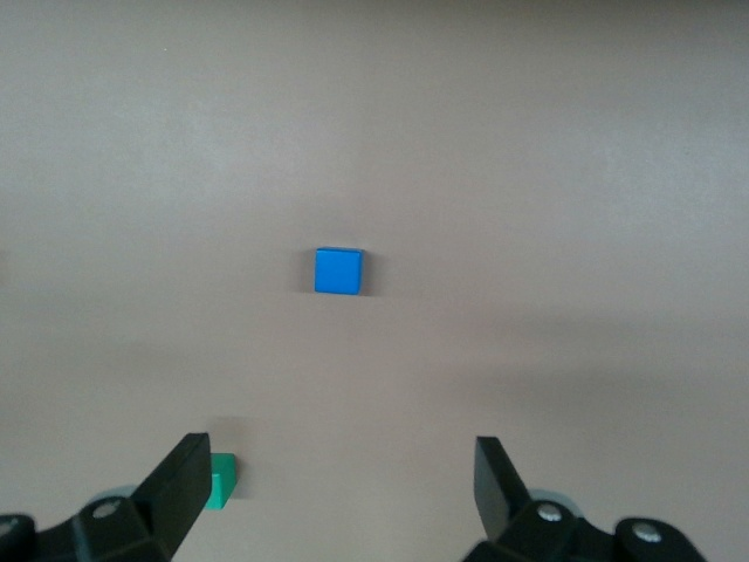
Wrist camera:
- Am I right that the blue block at <336, 264> is wider than 0.03 m? Return JSON.
- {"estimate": true}
- What depth would a depth sensor at the camera report for the blue block at <336, 264> (meters)? No need to be exact. Return JSON.
- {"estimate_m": 0.52}
